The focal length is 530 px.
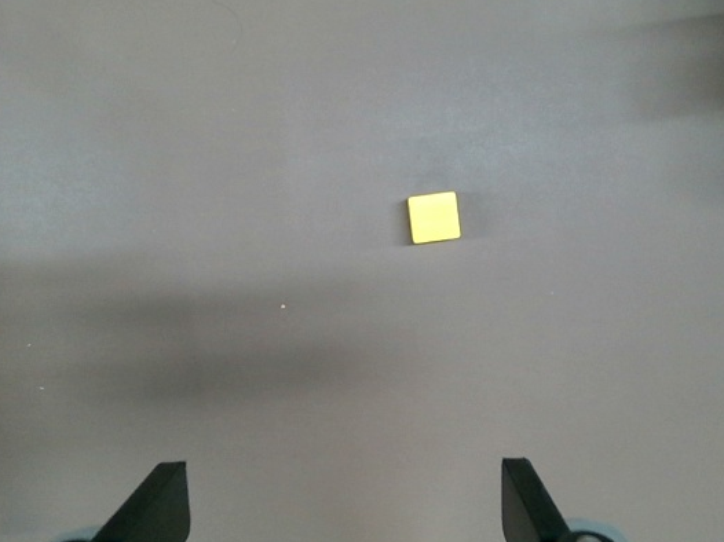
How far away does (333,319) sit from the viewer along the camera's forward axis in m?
0.62

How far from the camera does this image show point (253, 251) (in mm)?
619

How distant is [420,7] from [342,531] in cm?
62.4

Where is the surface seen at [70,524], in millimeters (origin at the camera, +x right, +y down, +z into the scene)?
(-370, 323, 681)

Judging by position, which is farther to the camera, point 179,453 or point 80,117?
point 179,453

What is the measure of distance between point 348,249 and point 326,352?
12.5cm

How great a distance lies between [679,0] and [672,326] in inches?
14.08

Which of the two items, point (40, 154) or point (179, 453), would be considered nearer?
point (40, 154)

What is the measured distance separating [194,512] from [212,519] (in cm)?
2.4

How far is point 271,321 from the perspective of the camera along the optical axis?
630mm

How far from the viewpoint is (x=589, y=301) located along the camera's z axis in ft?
1.98

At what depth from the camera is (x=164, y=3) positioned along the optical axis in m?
0.59

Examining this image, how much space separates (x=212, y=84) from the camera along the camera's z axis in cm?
59.6

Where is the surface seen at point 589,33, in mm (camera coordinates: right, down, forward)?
(246, -256, 564)

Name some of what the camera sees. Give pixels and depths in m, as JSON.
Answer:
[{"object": "block", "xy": [434, 218], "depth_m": 0.567}]

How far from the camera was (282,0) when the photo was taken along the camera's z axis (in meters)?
0.58

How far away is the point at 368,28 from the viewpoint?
57.8 centimetres
